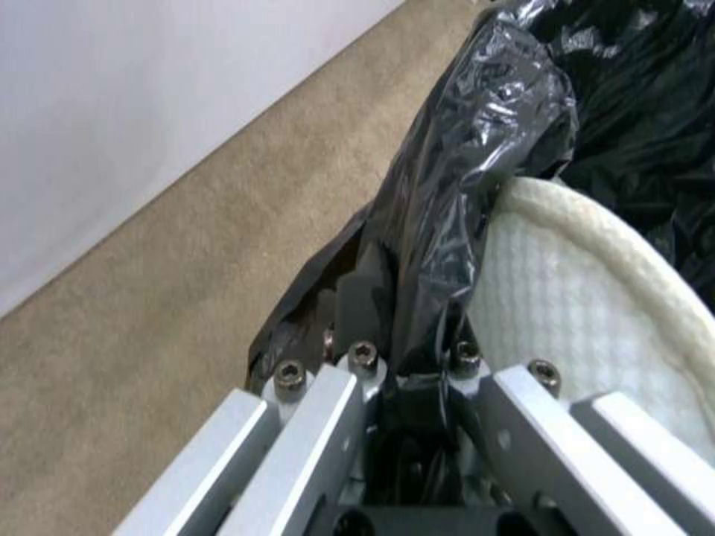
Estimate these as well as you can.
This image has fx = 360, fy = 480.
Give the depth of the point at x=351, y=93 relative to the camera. It's 82.2 centimeters away.
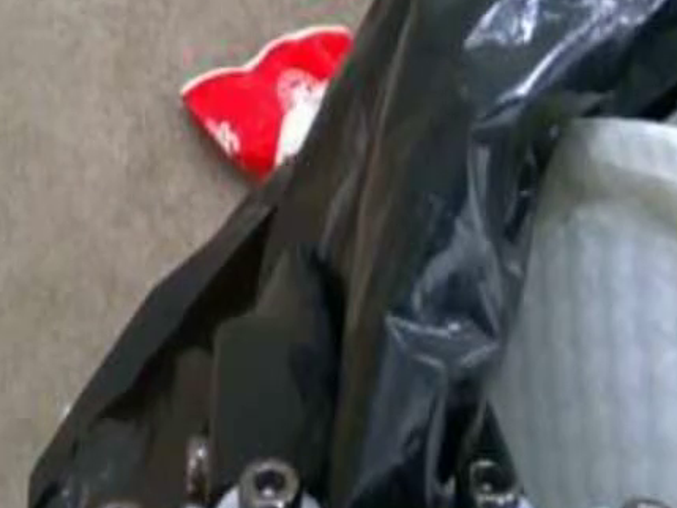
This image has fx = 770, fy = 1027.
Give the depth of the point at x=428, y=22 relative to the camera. It's 11.6 centimeters away.
